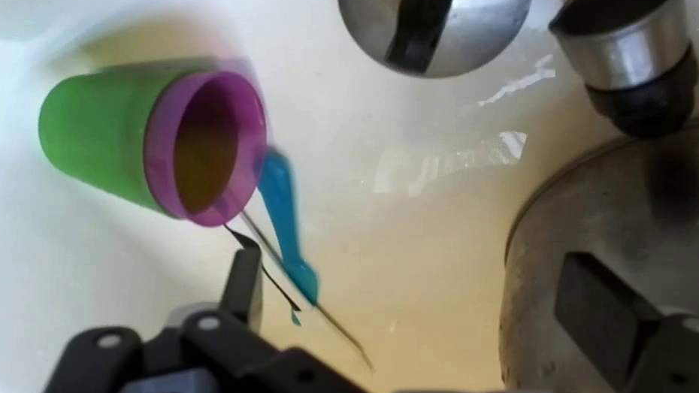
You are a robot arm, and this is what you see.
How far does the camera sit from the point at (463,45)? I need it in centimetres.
23.9 cm
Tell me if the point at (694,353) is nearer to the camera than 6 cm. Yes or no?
No
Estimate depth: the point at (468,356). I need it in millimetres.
399 mm
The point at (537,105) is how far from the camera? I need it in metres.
0.253 m
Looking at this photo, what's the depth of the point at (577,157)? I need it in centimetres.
26.6 cm
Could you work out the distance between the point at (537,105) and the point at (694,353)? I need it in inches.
6.4 in
